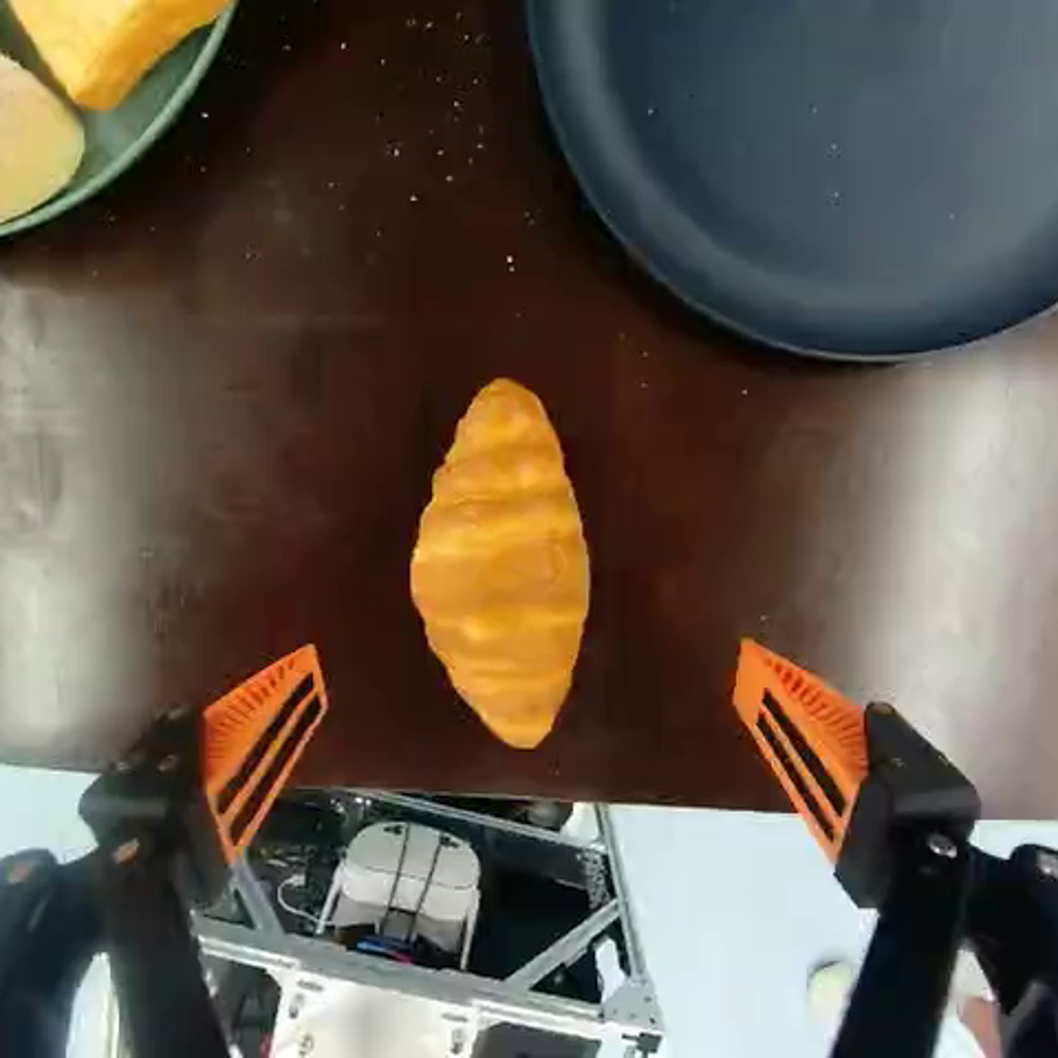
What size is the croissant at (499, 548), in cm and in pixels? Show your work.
Physical size ≈ 13.7 cm
Edges: (499, 380), (499, 737)
Size in pixels = 737 − 380 = 357 px
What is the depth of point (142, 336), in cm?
21.4
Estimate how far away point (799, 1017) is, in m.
1.296
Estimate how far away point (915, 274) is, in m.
0.202
